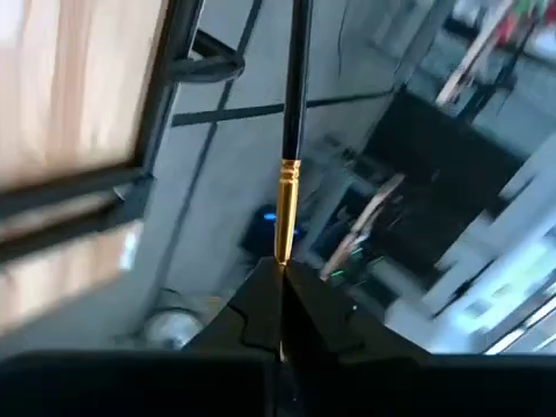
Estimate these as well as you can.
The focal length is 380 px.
Give me the depth of point (352, 214). Answer: 3.3 m
Can you tell how far point (197, 152) is from the camera? Answer: 2.1 m
What's the depth of point (361, 225) in this frame? Answer: 3.3 m
If you stretched a string from point (278, 167) straight to point (352, 214), how long would it be? Answer: 0.8 m
How much distance separates the camera from point (311, 109)? Answer: 2.9 m
For this image, determine the depth of point (278, 167). Answer: 3.2 m
distance from camera to point (257, 191)? Answer: 3.2 m
